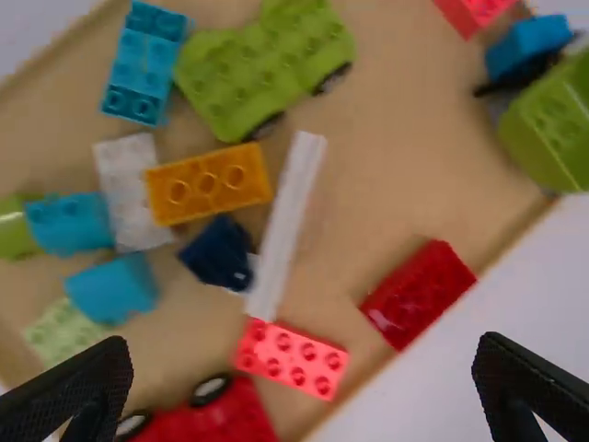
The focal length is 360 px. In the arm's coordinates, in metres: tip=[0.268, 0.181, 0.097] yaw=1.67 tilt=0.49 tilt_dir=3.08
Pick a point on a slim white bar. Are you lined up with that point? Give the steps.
Slim white bar: pixel (286, 226)
Where the gripper would land: (285, 286)
Gap right in the image ≈ 0.000 m
Gap up in the image ≈ 0.037 m
Image right, in the arm's axes = (cos(yaw), sin(yaw)) = (cos(1.67), sin(1.67)) = (-0.099, 0.995)
Image up, in the arm's axes = (-sin(yaw), cos(yaw)) = (-0.995, -0.099)
Move = gap right · image right + gap up · image up = 0.000 · (-0.099, 0.995) + 0.037 · (-0.995, -0.099) = (-0.037, -0.004) m
Goal = tip + move = (0.268, 0.181) + (-0.037, -0.004) = (0.231, 0.177) m
Length of the move = √((-0.037)² + (-0.004)²) = 0.037 m
Lined up (within 0.02 m)? 0.037 ≥ 0.02, so no
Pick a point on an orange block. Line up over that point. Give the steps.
Orange block: pixel (210, 184)
Where the gripper would land: (285, 286)
Gap right in the image ≈ -0.041 m
Gap up in the image ≈ 0.060 m
Image right, in the arm's axes = (cos(yaw), sin(yaw)) = (cos(1.67), sin(1.67)) = (-0.099, 0.995)
Image up, in the arm's axes = (-sin(yaw), cos(yaw)) = (-0.995, -0.099)
Move = gap right · image right + gap up · image up = -0.041 · (-0.099, 0.995) + 0.060 · (-0.995, -0.099) = (-0.056, -0.047) m
Goal = tip + move = (0.268, 0.181) + (-0.056, -0.047) = (0.212, 0.134) m
Length of the move = √((-0.056)² + (-0.047)²) = 0.073 m
Already lined up (within 0.02 m)? 0.073 ≥ 0.02, so no
